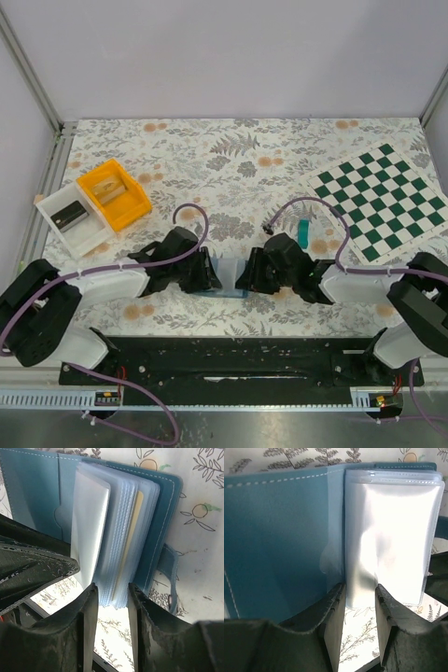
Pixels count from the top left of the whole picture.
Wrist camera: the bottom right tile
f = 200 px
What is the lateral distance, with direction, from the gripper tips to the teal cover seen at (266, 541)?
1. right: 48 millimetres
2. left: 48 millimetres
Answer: 2.
